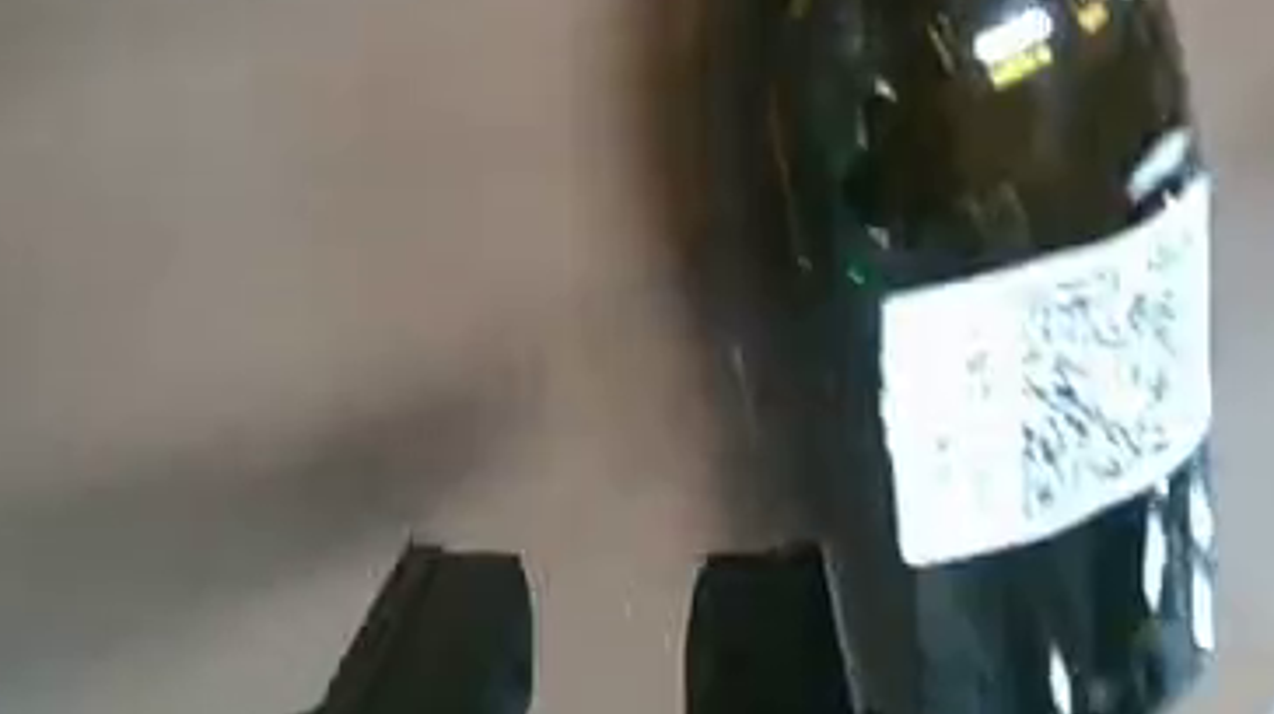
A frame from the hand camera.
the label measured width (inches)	2.4
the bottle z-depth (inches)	8.0
